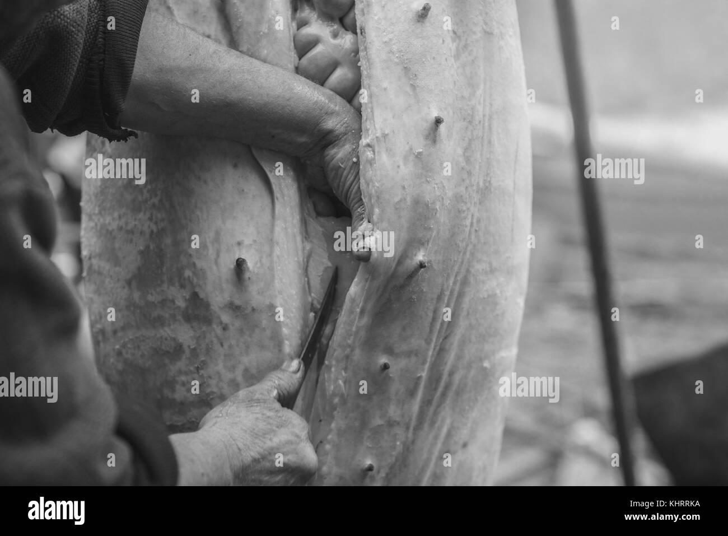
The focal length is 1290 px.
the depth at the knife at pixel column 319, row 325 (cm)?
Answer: ~106.1cm
